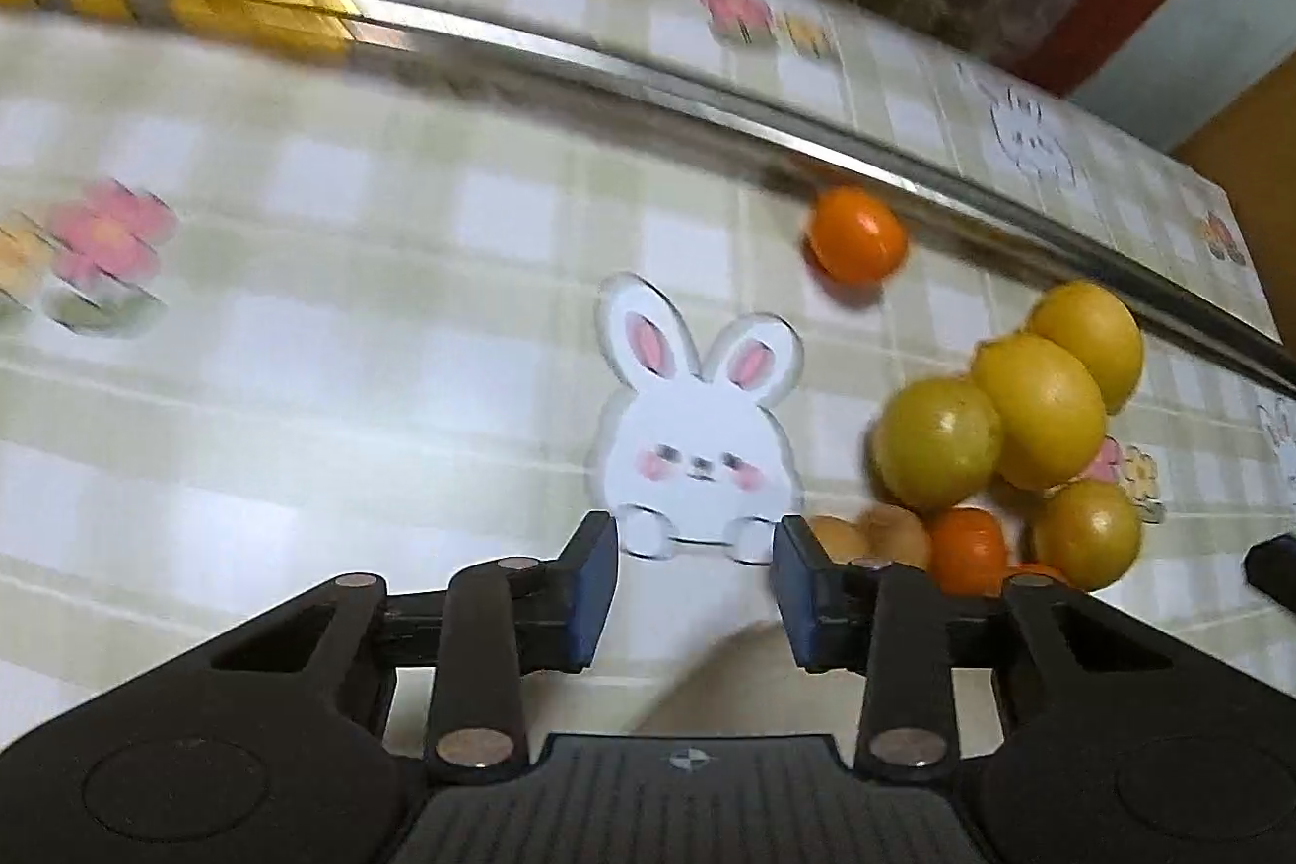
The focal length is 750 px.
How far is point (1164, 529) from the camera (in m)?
0.320
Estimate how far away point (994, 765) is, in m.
0.055
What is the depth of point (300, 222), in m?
0.213
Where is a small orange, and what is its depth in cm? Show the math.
Pixel: (855, 238)
Edges: (817, 200), (890, 273)
Size in the image = √((890 − 817)² + (273 − 200)²) = 103 px
True size ≈ 4.0 cm
Depth = focal length × true size ÷ size in the image = 750 × 4.0 ÷ 103 = 29.1 cm
